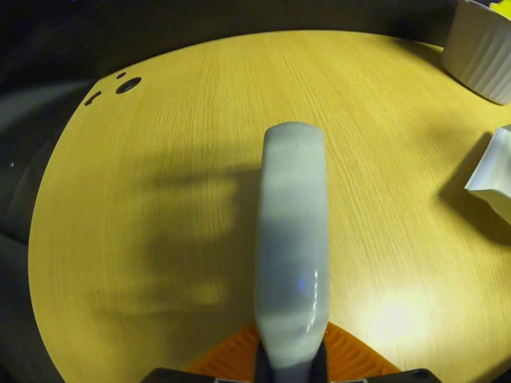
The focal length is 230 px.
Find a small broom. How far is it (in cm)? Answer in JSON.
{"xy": [292, 242], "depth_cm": 10.8}
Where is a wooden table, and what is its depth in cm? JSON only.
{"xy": [172, 191], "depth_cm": 19.1}
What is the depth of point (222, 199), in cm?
18.8
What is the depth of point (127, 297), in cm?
15.2
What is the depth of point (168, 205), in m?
0.19
